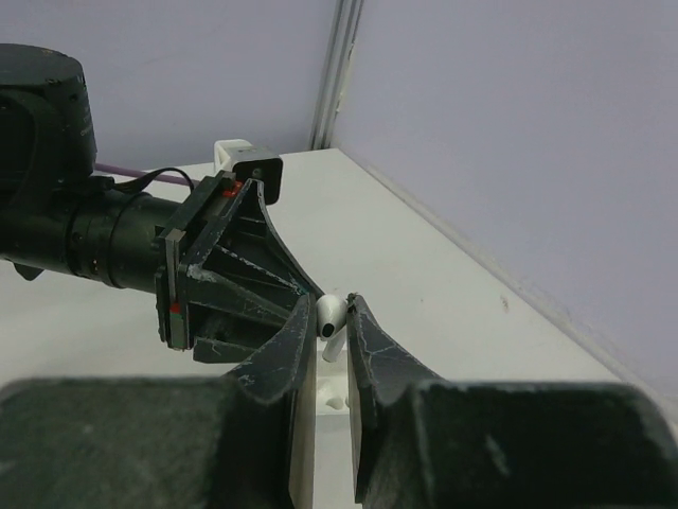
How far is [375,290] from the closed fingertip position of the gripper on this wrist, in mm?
382

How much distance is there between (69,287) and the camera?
1.386 ft

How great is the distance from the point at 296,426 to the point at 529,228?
56.0cm

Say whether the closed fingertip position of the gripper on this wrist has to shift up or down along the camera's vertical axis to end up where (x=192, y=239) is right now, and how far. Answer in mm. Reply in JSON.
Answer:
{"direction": "up", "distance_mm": 25}

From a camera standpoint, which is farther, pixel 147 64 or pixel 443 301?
pixel 147 64

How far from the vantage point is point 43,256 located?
0.22 metres

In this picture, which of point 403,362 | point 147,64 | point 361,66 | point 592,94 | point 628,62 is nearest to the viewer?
point 403,362

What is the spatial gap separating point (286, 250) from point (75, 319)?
0.936 feet

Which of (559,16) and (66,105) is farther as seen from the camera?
(559,16)

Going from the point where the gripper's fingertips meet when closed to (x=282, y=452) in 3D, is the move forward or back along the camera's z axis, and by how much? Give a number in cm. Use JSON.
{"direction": "back", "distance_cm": 9.3}

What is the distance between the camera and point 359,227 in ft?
2.05

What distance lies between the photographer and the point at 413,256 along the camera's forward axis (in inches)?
23.64

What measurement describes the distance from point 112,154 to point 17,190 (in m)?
0.48

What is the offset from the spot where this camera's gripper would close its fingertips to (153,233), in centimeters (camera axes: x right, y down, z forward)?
(-9.8, -2.9, 7.1)

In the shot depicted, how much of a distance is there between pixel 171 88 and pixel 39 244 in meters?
0.48

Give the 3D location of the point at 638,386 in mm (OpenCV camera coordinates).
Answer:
(360, 157, 491)

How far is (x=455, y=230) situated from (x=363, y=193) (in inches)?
6.46

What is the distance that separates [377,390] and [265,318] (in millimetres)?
143

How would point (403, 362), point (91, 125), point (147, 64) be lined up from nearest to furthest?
1. point (403, 362)
2. point (91, 125)
3. point (147, 64)

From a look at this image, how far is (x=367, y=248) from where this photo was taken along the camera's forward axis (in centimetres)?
58.9

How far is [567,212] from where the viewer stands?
1.672 ft

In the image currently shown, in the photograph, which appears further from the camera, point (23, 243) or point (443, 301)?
point (443, 301)

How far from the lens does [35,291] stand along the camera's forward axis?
1.343ft

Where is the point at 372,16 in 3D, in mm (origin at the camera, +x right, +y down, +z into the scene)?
(55, -393, 674)

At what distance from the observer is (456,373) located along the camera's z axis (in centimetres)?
45.2

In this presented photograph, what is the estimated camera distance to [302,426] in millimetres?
78

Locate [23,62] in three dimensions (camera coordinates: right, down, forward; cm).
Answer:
(-14.4, -8.9, 18.8)
